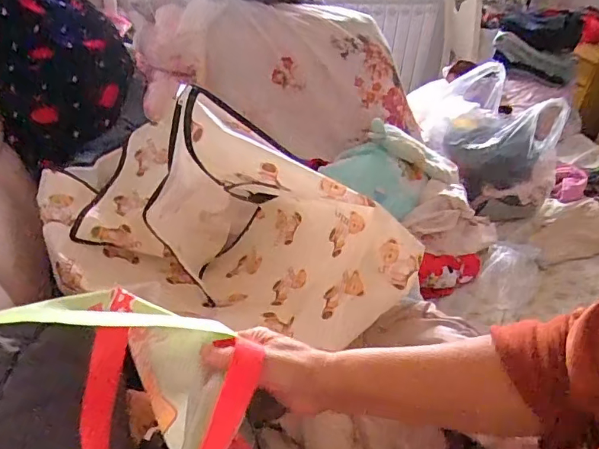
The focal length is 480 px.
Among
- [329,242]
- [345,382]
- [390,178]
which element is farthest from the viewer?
[390,178]

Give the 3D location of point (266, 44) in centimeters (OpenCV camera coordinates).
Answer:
(-7.6, -43.9, 122.4)

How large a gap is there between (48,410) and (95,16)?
40.28 inches

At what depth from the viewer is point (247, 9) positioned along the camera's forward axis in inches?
46.88

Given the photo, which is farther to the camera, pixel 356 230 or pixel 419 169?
pixel 419 169

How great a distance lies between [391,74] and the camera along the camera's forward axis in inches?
52.05

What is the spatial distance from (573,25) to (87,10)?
2100 mm

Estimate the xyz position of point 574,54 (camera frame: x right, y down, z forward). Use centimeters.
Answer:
(122.9, -75.2, 211.8)

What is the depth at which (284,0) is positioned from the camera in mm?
1247

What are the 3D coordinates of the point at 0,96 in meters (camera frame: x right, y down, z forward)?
(-0.629, -0.266, 1.083)

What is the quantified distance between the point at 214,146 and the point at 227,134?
1.33 inches

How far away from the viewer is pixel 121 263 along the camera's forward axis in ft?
3.087

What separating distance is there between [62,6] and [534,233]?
4.188ft

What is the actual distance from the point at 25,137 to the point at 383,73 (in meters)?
0.875

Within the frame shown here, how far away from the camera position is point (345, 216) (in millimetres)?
814

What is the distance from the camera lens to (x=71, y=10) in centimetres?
113.3

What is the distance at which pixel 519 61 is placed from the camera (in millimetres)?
1968

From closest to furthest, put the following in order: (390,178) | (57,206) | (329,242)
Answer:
(329,242) < (57,206) < (390,178)

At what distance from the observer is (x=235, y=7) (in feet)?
3.839

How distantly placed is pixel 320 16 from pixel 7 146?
30.74 inches

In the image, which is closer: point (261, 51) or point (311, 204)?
point (311, 204)

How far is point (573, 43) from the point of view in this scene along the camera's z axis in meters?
2.151
